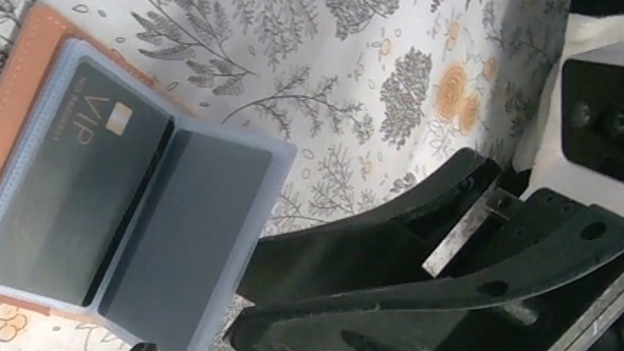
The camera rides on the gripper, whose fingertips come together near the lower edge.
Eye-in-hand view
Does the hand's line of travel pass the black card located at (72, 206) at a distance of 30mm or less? No
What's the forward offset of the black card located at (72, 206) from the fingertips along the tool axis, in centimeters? Around 9.0cm
